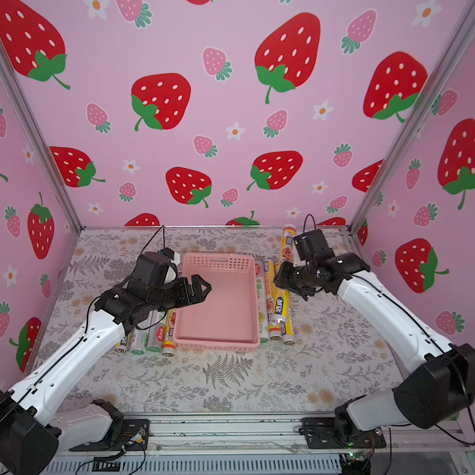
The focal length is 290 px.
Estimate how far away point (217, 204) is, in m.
1.190
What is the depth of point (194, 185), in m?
1.120
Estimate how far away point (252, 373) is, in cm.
85.9
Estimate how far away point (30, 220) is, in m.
0.931
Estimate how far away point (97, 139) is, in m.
0.964
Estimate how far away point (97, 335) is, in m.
0.484
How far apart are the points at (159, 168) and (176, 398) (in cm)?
76.8
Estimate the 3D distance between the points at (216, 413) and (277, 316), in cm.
31.8
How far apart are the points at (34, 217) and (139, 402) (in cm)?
67.3
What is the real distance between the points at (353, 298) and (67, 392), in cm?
51.6
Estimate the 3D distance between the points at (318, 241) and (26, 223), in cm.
86.7
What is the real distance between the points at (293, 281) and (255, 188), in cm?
52.4
